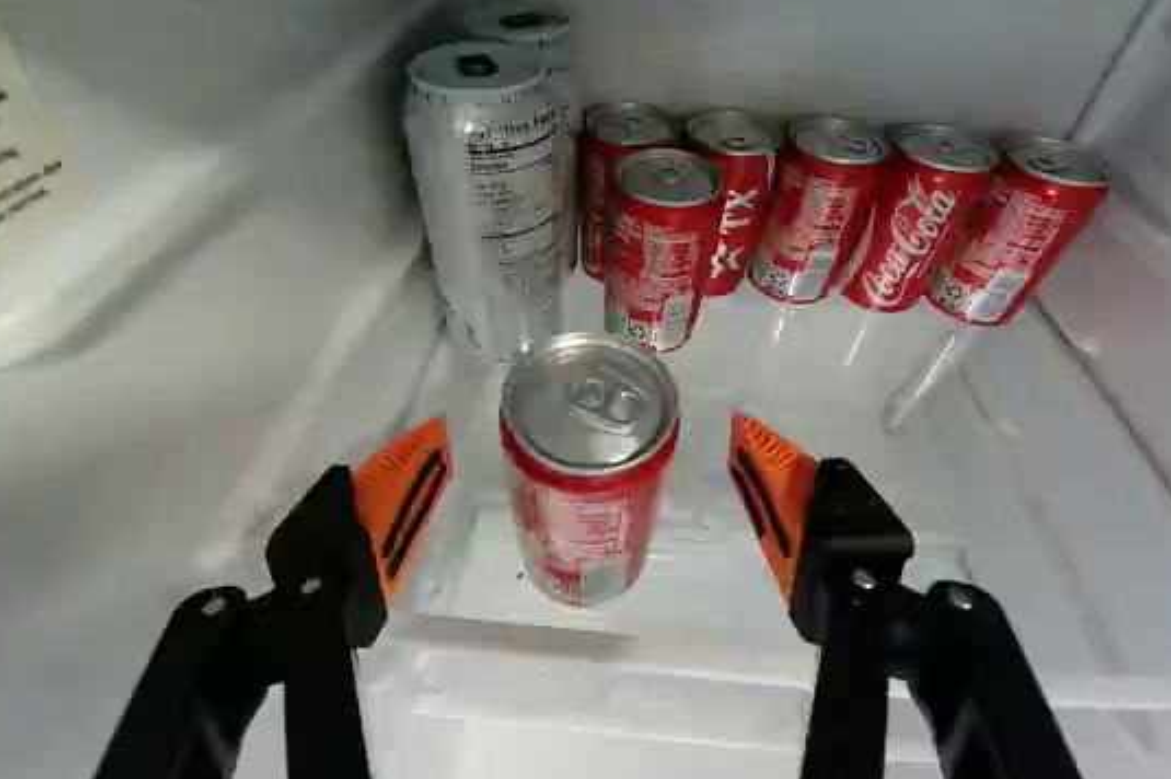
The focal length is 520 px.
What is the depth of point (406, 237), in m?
0.25
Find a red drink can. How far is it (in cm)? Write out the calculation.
Pixel: (668, 191)
Opposite edges: (611, 245), (707, 254)
Span in pixels = √((707 − 611)² + (254 − 245)²) = 96 px
Real span ≈ 4.8 cm
Depth = focal length × real span / span in pixels = 520 × 4.8 / 96 = 26.0 cm
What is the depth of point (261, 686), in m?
0.11
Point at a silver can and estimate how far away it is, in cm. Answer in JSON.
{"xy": [484, 114], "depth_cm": 19.5}
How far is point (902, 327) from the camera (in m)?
0.38
